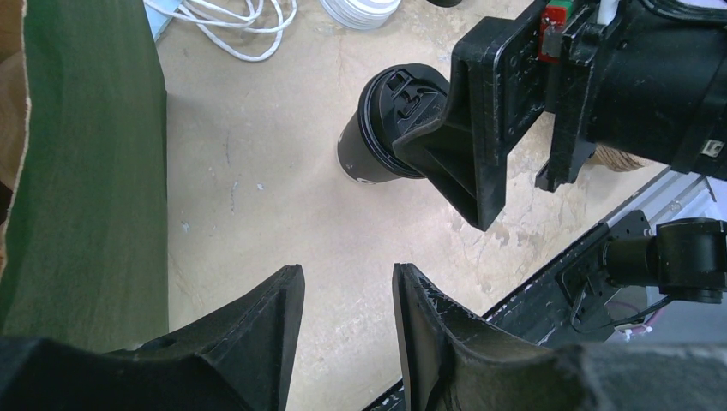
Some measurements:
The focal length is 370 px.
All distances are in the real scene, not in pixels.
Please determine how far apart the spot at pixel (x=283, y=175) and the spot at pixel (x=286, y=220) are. roughly 1.7 inches
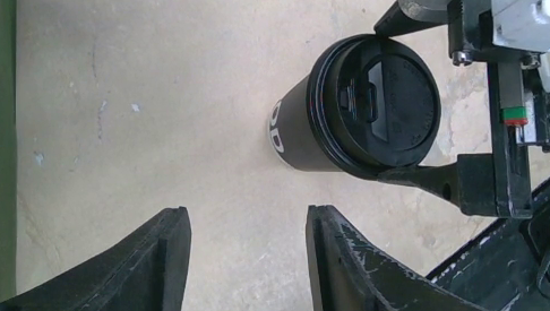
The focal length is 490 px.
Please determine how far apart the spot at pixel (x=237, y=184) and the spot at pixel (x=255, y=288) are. roughly 3.1 inches
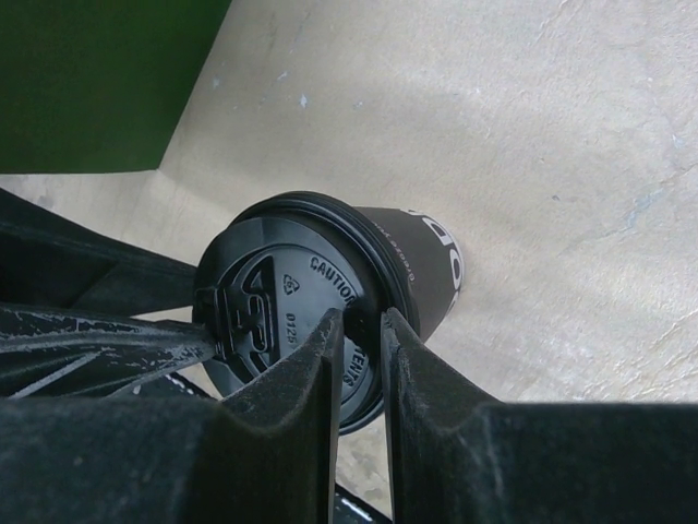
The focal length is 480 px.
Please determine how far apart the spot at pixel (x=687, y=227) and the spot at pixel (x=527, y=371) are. roughly 3.9 inches
